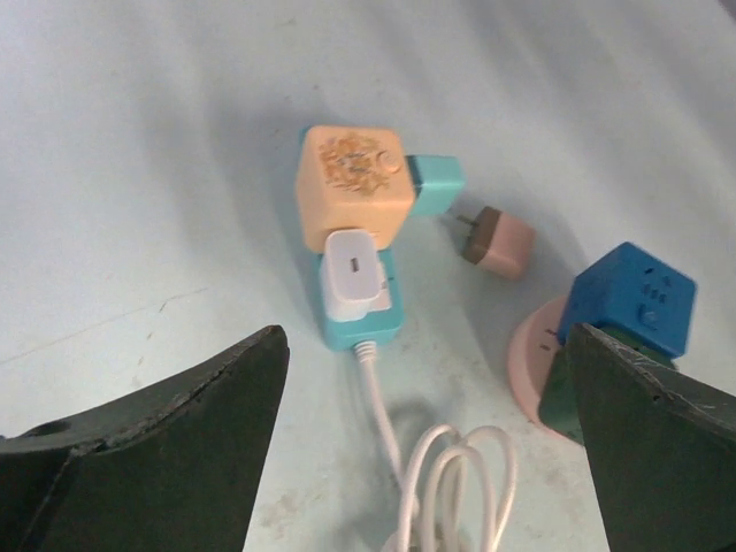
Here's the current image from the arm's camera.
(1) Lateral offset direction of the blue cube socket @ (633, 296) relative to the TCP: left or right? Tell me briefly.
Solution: Confirmed: right.
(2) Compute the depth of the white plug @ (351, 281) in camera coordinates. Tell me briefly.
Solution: It's 27.0 centimetres away.
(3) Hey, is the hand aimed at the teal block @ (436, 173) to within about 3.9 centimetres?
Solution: No.
